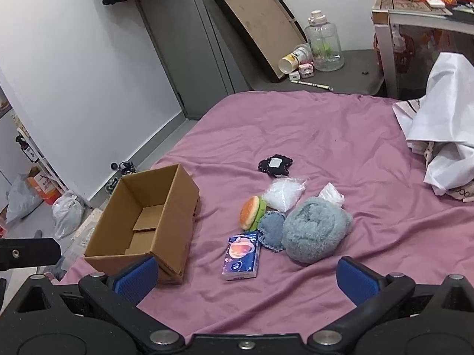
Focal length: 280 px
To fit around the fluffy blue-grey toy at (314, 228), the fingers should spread 0.080 metres.
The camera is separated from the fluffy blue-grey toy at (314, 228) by 0.352 metres.
